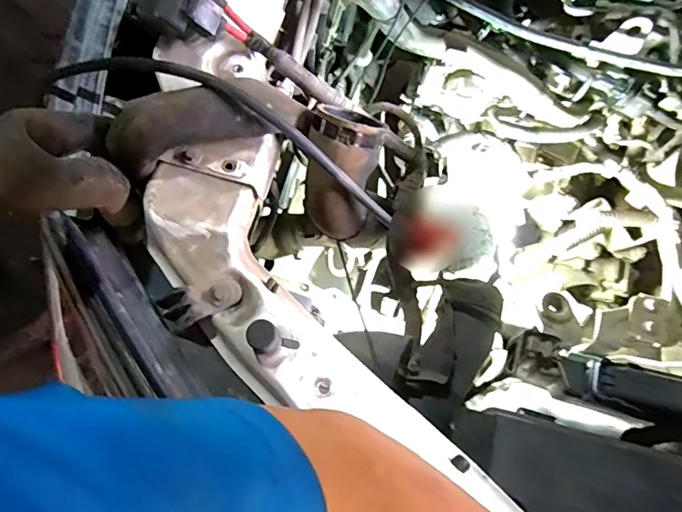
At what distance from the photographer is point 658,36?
0.637 m

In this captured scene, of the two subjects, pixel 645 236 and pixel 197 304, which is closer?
pixel 197 304

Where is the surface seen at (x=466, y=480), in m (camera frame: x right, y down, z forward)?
(0.081, 0.148, 0.323)

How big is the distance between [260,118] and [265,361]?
204 millimetres

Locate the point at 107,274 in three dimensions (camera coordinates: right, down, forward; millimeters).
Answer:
(-190, 15, 373)

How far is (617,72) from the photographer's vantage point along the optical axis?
67.7cm

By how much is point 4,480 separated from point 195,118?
0.993 feet

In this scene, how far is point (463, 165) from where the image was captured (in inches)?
32.84

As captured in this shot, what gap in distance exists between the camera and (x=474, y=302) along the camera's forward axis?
550 mm

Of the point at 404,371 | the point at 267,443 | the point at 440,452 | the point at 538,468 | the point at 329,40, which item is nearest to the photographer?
the point at 267,443

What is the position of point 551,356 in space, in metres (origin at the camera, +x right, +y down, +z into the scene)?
(0.192, 0.093, 0.462)

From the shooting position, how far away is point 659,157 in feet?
2.335

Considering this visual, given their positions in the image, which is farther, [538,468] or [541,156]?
[541,156]

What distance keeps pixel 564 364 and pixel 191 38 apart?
459 millimetres

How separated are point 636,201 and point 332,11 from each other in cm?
50.0

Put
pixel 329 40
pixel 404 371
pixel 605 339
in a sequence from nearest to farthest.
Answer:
pixel 404 371 < pixel 605 339 < pixel 329 40

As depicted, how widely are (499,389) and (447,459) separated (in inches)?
11.17

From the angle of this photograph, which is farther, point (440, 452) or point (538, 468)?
point (538, 468)

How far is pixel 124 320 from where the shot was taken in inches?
13.51

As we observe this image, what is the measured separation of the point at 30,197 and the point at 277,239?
45.6 centimetres

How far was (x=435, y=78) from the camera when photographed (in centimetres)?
72.4

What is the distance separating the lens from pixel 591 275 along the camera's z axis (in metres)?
0.901

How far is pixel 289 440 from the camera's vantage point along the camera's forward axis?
0.661ft
